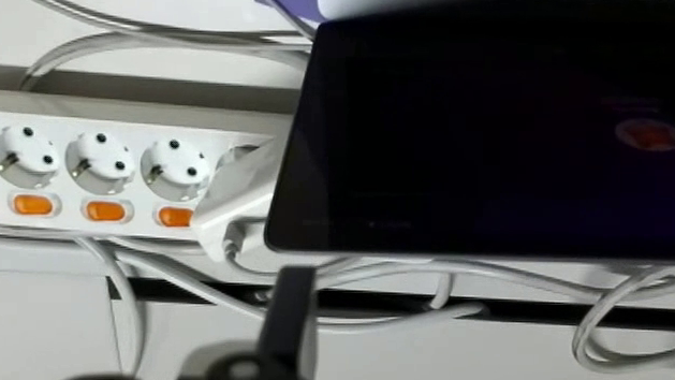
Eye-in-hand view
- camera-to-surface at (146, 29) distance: 45.9 cm
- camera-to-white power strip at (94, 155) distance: 46.6 cm
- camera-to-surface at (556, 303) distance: 52.6 cm
